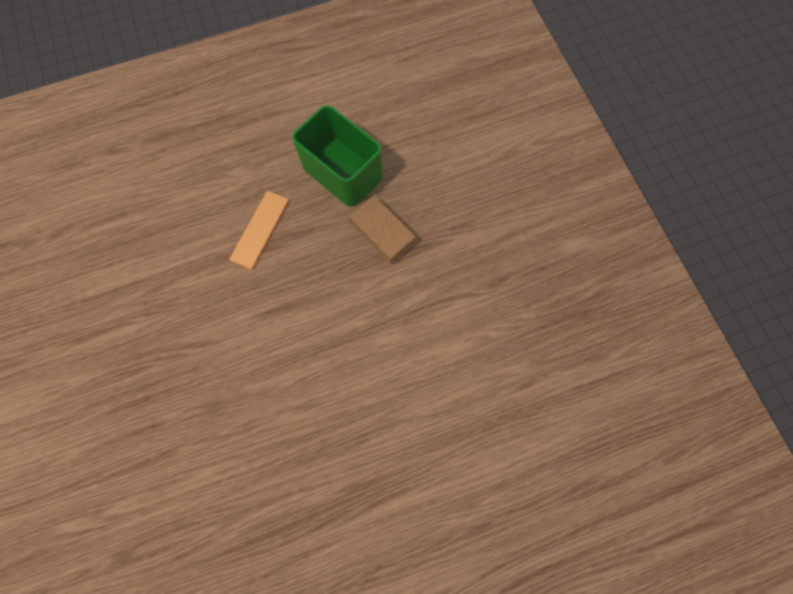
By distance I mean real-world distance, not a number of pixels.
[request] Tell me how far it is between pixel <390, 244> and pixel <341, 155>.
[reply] 17.4cm
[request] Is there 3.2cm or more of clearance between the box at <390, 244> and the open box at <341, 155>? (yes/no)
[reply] No
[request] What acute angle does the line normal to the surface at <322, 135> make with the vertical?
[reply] 89°
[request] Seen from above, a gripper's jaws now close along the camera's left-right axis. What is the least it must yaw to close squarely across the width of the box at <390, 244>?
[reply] 42°
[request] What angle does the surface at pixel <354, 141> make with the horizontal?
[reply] 90°
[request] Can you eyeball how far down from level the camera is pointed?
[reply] 74°
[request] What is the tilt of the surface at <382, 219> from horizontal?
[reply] 0°
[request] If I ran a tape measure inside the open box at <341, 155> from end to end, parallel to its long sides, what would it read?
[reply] 10.3cm
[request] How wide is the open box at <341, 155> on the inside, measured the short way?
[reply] 6.8cm
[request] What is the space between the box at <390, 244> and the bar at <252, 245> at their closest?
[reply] 9.8cm
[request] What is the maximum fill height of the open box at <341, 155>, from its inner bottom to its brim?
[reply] 7.2cm
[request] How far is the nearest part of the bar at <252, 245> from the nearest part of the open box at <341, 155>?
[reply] 5.1cm
